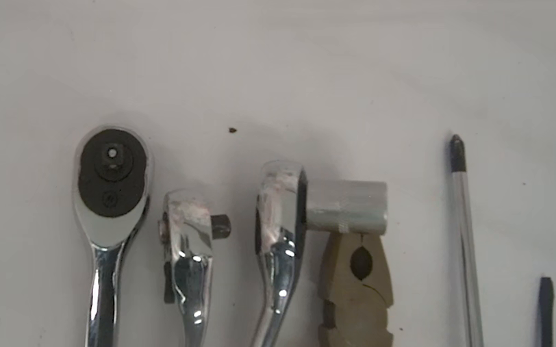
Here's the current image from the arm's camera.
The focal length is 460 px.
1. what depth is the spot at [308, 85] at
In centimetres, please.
Roughly 20 cm.
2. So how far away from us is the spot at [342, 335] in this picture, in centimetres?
Maybe 17 cm.
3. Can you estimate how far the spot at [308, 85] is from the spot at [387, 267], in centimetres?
roughly 7 cm
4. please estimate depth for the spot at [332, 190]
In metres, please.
0.16 m from the camera.
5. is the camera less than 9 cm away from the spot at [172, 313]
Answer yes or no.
no
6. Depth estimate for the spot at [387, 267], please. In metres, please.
It's 0.18 m away.
